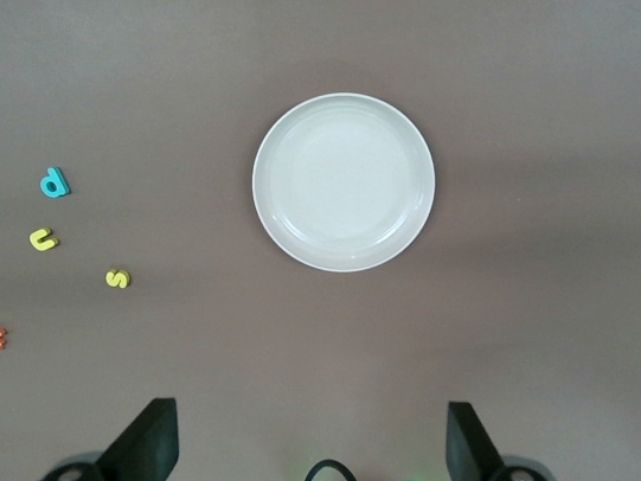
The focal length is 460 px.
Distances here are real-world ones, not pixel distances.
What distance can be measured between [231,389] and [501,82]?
504 mm

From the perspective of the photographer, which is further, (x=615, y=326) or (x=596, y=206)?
(x=615, y=326)

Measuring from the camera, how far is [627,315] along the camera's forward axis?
1.845ft

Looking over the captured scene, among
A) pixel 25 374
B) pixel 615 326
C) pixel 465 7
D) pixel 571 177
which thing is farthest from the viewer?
pixel 25 374

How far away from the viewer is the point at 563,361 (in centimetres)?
58.9

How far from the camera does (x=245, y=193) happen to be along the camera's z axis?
1.736 ft

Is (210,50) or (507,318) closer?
(210,50)

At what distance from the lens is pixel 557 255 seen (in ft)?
1.77

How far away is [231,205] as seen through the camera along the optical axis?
1.754 feet

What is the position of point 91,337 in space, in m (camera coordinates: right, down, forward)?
(-0.293, 0.124, 0.601)

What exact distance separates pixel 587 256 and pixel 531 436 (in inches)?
10.99

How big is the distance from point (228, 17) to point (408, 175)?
24.8cm

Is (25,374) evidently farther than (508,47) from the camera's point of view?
Yes

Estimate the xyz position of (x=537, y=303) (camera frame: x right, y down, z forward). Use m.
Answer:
(0.274, 0.080, 0.561)

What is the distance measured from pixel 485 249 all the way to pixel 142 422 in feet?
1.58

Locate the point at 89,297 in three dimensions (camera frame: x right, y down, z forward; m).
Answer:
(-0.286, 0.071, 0.582)

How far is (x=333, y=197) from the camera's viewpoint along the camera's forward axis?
52.3 centimetres

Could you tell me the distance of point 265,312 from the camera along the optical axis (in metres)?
0.58

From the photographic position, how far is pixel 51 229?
0.55 meters

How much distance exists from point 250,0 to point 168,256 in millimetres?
298

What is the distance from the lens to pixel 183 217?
21.34 inches

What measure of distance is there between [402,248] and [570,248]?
0.21 m

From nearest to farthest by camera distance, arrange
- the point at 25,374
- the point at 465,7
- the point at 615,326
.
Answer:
1. the point at 465,7
2. the point at 615,326
3. the point at 25,374
